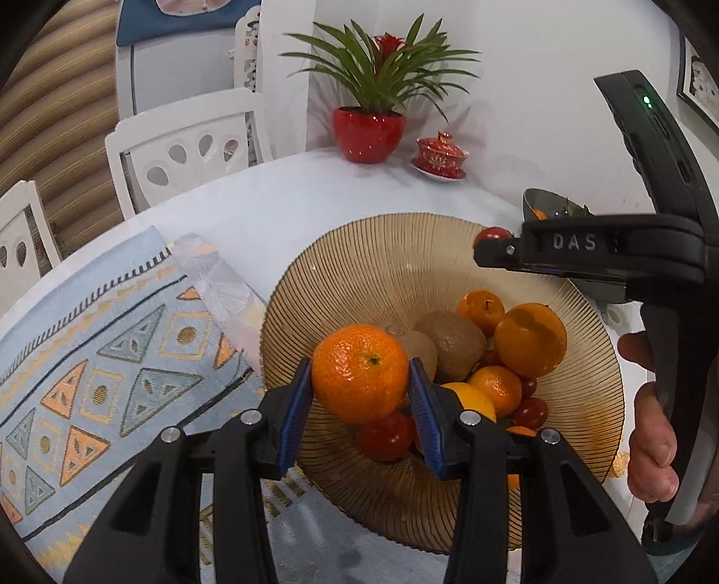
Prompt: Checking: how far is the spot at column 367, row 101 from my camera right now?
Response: 444 millimeters.

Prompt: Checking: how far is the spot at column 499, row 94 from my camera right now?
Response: 394 millimeters.

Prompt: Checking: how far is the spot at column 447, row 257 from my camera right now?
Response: 262 millimeters.

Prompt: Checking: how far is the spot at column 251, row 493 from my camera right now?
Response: 48 millimeters.

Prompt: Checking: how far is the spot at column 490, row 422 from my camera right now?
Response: 73 millimeters.

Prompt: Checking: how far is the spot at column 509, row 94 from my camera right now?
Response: 379 millimeters.

